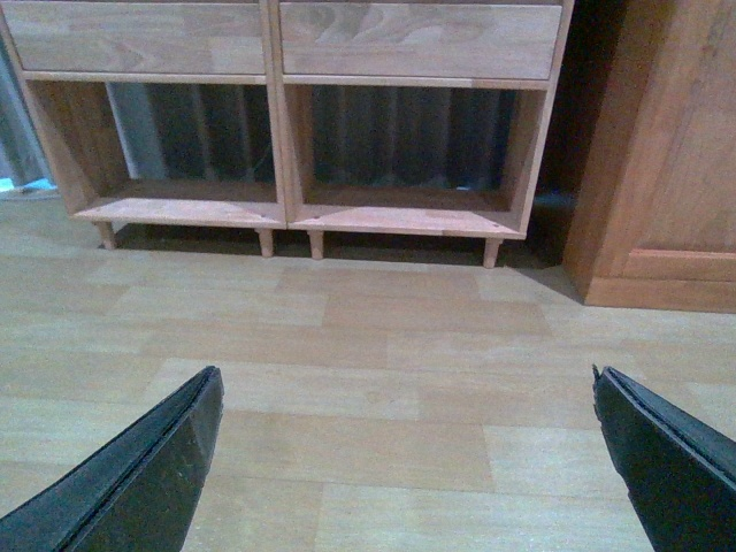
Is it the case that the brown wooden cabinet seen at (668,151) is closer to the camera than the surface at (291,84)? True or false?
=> True.
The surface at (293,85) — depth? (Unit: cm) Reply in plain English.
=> 103.1 centimeters.
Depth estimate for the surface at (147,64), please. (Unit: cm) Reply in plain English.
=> Approximately 94.5 centimeters.
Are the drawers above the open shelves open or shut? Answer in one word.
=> Shut
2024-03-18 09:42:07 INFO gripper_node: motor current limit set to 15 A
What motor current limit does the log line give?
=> 15 A
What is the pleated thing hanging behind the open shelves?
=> A curtain
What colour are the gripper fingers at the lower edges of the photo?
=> Black
